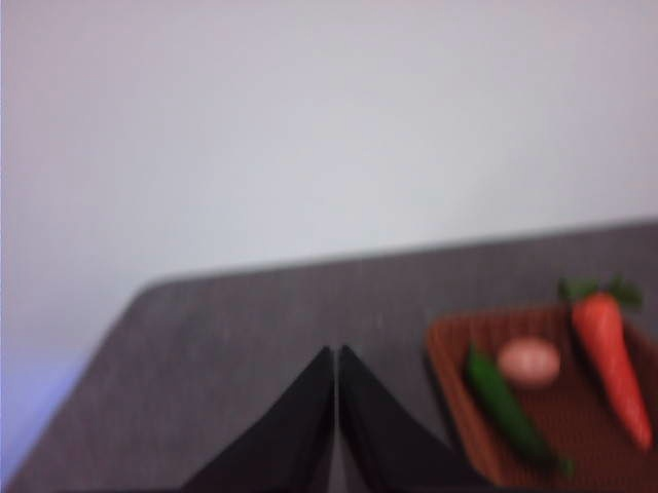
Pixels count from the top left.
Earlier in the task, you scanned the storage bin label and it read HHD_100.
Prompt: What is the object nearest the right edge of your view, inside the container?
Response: It looks like a long red vegetable with a leafy green top, such as a carrot or chili pepper.

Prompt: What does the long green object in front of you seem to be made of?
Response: It seems to be made of smooth plastic, like a toy, though the blur makes this hard to confirm.

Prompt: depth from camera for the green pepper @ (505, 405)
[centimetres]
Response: 41.0 cm

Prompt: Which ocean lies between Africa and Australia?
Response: The Indian Ocean

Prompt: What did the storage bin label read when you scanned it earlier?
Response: The storage bin label read HHD_100.

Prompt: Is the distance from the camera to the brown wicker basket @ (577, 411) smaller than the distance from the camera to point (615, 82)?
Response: Yes

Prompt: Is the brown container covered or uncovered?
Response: The brown container is uncovered, with its contents visible from above.

